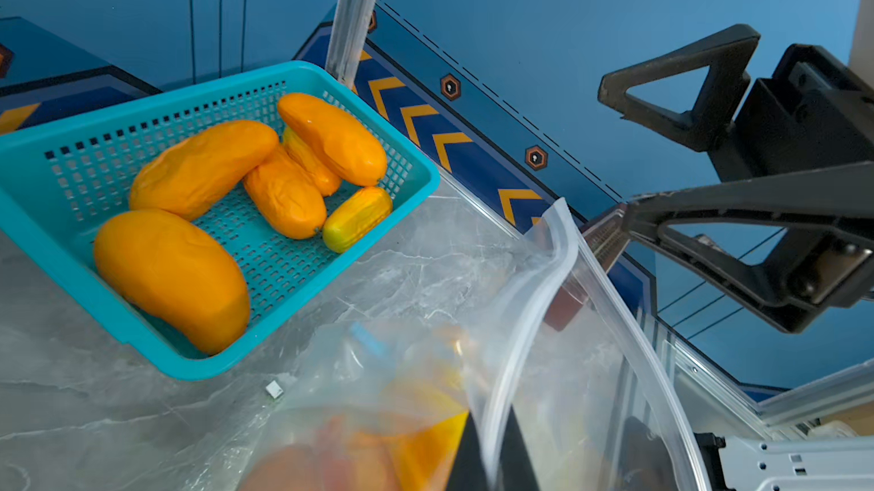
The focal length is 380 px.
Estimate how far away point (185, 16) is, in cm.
46.8
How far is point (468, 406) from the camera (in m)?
0.086
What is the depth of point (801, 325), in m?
0.145
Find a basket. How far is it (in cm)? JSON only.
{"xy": [50, 176], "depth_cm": 34.2}
